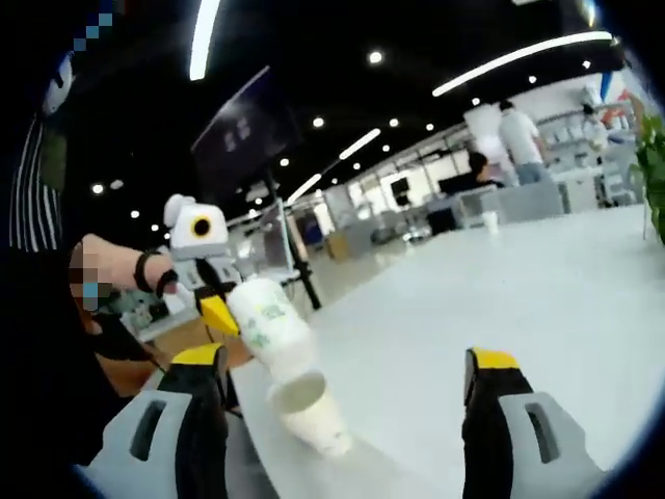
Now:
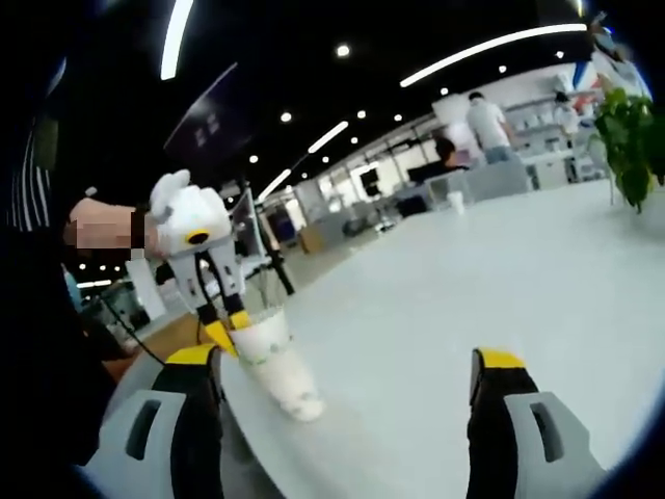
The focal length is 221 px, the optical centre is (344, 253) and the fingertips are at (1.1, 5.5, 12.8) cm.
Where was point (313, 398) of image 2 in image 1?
[342, 435]
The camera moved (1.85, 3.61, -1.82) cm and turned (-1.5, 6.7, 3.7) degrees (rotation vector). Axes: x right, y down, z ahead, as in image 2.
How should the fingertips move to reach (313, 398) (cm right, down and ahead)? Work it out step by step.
Match in image 1: (342, 435)
Lens distortion: too large to triangulate
Depth by eye ≈ 21.7 cm
Right of the camera ≈ -3.6 cm
Down from the camera ≈ 17.1 cm
From the fingertips = (right, down, depth) - fingertips = (-3.6, 17.1, 21.7) - (1.1, 5.5, 12.8) = (-4.7, 11.6, 8.9) cm
If I closed now, would that point be between the fingertips? no
